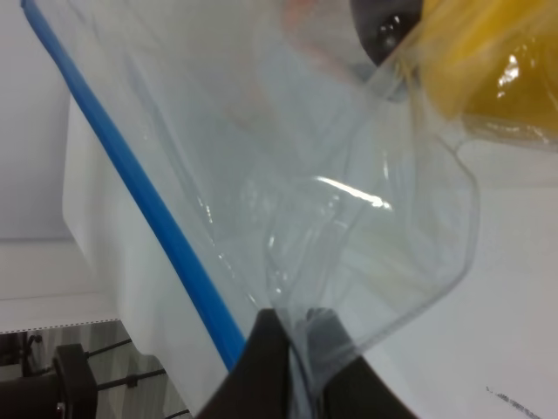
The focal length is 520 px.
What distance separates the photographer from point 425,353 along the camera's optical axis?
0.224 m

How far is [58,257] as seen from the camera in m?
1.526

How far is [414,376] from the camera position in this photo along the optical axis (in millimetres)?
229

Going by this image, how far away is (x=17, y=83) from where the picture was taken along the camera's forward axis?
773 mm

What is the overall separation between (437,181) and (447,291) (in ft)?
0.149

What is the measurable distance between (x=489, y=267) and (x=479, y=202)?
25mm

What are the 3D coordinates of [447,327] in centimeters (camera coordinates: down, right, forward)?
(4.7, 6.9, 21.4)

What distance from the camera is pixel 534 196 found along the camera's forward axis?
0.185 m

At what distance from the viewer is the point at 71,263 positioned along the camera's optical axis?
157.3 centimetres

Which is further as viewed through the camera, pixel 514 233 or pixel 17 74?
pixel 17 74

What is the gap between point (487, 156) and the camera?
20.0cm

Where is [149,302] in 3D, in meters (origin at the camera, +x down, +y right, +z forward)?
(0.084, -0.119, 0.492)

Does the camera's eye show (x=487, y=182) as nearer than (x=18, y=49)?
Yes

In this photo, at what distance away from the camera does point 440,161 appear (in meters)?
0.217

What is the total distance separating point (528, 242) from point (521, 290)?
0.017 m

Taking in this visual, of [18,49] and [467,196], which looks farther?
[18,49]

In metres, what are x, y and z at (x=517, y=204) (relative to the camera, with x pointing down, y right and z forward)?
(-0.003, 0.086, 0.190)

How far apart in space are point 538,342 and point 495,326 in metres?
0.017

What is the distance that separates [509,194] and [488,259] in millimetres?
26

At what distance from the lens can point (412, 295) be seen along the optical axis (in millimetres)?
228
